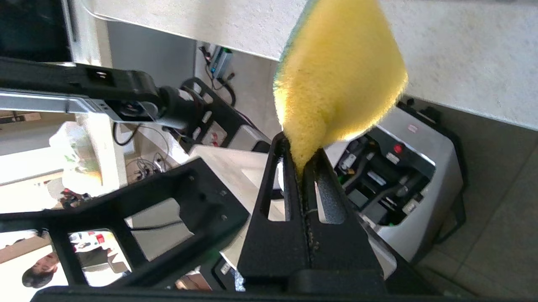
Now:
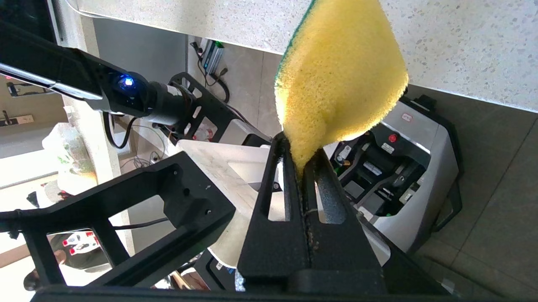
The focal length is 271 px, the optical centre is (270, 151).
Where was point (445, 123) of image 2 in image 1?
[451, 135]
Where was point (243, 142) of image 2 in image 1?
[252, 148]
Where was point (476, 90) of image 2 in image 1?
[486, 108]
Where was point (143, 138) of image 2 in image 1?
[147, 139]
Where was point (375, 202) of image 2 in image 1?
[379, 211]
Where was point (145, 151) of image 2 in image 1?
[149, 152]
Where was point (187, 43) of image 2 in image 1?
[196, 48]
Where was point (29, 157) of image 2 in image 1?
[34, 154]
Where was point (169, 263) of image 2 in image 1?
[184, 266]
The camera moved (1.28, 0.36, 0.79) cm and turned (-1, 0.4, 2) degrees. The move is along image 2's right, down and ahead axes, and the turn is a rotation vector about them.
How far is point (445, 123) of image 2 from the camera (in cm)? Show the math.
Match in image 1: (451, 135)
Lens distortion: small
Corrected for the turn = (451, 135) rotated by (1, -0.4, -2) degrees = (448, 124)
Parallax in x = 448 − 445 = 3 px, too small to triangulate
Depth by eye ≈ 82.6 cm
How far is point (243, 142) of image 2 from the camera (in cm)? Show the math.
Match in image 1: (252, 148)
Lens distortion: small
Corrected for the turn = (252, 148) rotated by (1, -0.4, -2) degrees = (250, 144)
Parallax in x = 250 − 243 = 7 px, too small to triangulate
Depth by eye ≈ 51.6 cm
